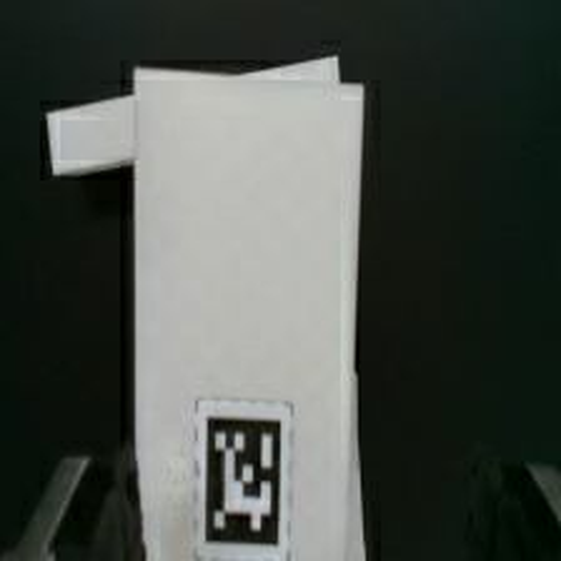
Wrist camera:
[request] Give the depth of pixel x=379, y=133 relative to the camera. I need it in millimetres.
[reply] 261 millimeters
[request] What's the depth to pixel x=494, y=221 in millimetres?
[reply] 266 millimeters
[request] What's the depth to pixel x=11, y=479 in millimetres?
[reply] 277 millimeters
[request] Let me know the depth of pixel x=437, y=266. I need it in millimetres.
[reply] 268 millimeters
